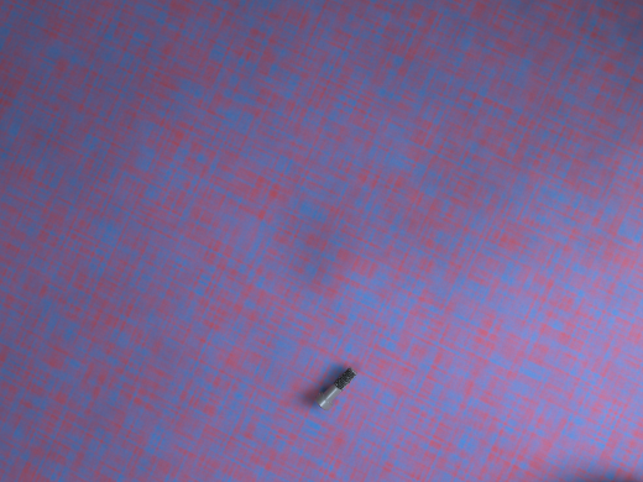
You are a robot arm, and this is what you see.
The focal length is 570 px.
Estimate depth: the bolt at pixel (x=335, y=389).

23.6cm

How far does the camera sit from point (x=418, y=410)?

23.8cm

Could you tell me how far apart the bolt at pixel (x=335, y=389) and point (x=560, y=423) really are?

9.3cm

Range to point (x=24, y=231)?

25.8cm

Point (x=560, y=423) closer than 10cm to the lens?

No

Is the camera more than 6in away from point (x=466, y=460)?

Yes

